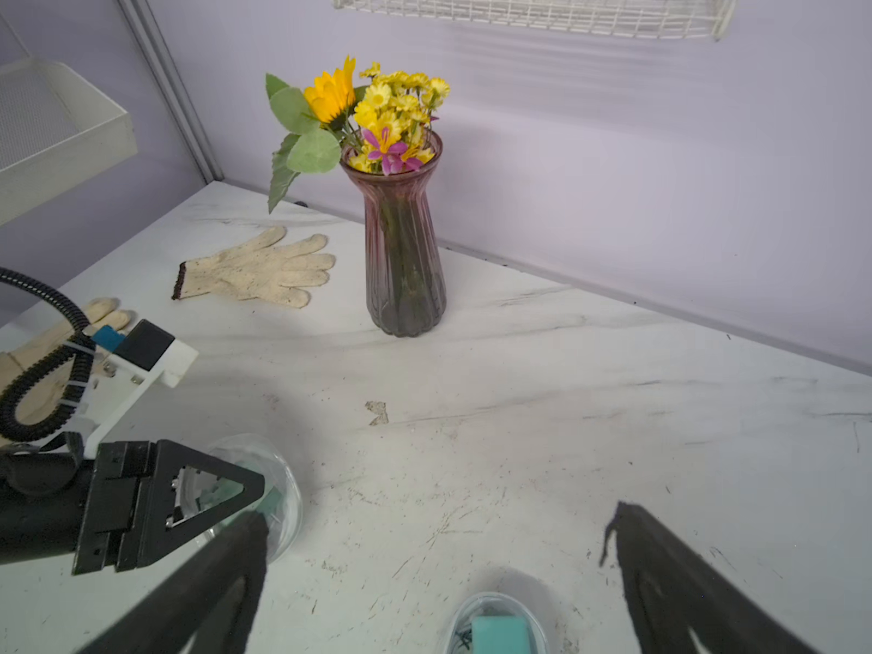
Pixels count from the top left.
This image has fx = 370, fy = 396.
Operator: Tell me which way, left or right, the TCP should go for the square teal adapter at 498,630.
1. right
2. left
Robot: 1
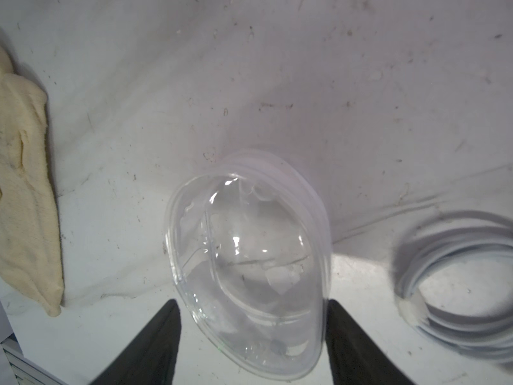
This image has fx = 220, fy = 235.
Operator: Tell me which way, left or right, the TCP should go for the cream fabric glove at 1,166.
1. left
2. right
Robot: 1
